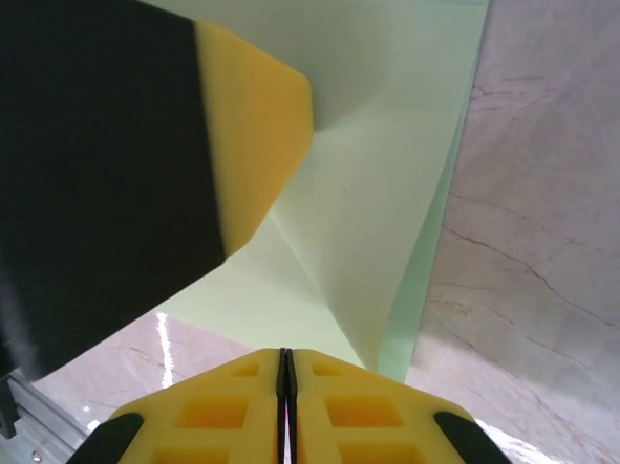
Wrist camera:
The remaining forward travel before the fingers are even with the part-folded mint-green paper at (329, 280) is 0.9 in.
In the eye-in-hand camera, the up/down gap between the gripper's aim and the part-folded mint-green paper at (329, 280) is 0.3 in up.
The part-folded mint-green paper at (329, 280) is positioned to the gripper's right.
